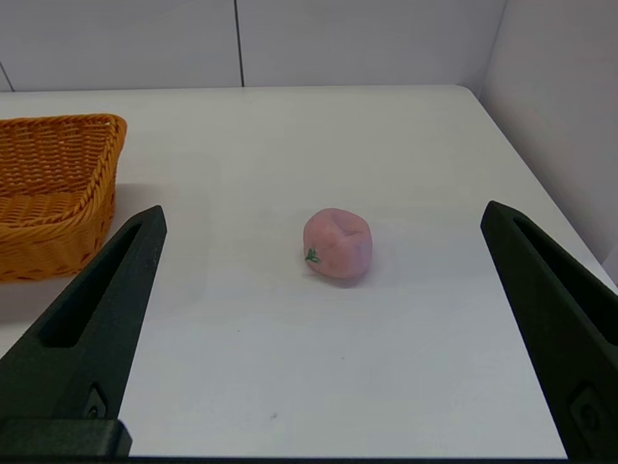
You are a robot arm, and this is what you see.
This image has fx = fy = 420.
Is it the case that the spot at (x=368, y=400) lies farther from the camera than the spot at (x=427, y=188)? (yes/no) no
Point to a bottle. not in this picture
Give the pixel coordinates of the table. (x=258, y=360)
the spot at (x=42, y=74) vs the spot at (x=596, y=58), which is further away the spot at (x=42, y=74)
